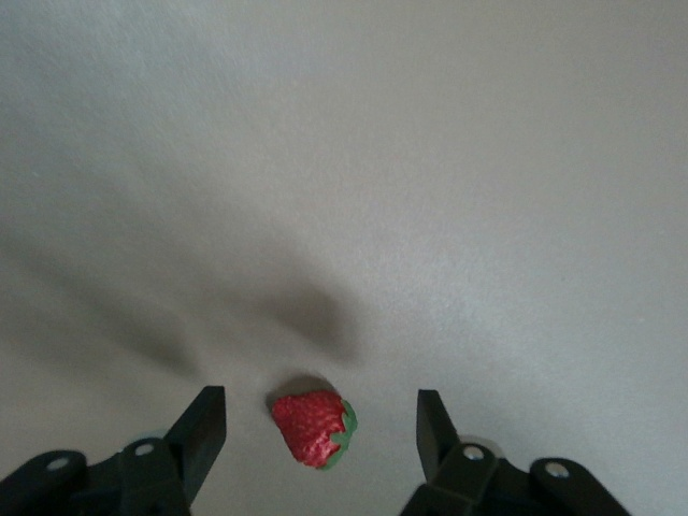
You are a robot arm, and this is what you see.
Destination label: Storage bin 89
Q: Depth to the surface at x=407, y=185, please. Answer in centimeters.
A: 18.2 cm.
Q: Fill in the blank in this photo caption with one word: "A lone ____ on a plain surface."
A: Strawberry
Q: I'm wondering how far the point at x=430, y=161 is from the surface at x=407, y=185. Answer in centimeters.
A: 1.4 cm.
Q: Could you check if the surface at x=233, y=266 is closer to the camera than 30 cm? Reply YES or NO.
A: YES.
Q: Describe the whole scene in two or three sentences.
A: A single red strawberry with a green leafy top lies on a plain, pale surface. Two black gripper fingers reach in from the bottom edge, one on each side of it. Soft dark shadows fall across the left side of the surface.
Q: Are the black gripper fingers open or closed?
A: The gripper fingers are open.
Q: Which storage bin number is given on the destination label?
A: The label gives storage bin 89.
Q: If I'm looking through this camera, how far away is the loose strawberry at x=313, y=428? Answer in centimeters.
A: 16.9 cm.
